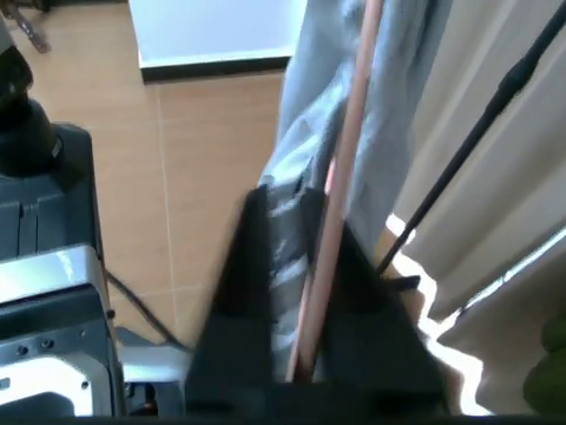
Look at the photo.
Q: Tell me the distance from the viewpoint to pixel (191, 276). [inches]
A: Its depth is about 49.3 inches.
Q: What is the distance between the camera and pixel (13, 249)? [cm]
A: About 40.9 centimetres from the camera.
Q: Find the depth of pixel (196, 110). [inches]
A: Estimated at 67.6 inches.
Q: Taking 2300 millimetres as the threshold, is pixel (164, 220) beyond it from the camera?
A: No.
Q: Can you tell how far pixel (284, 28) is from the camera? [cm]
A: It's about 196.1 centimetres away.
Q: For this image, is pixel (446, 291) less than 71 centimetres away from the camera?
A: No.
